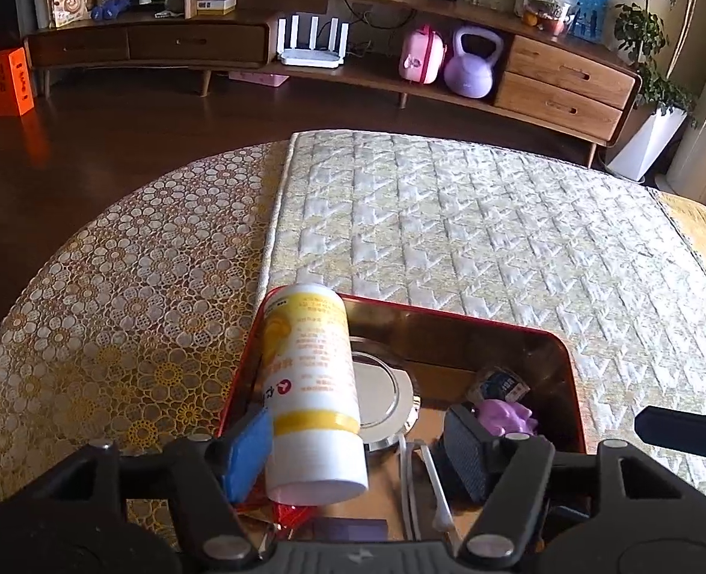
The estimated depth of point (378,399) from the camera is 245 millimeters.
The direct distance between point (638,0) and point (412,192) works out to 1697 millimeters.
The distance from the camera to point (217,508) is 66 millimeters.
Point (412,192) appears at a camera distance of 439 millimeters.
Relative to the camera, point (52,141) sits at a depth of 1368 millimeters.
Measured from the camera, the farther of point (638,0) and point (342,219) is point (638,0).
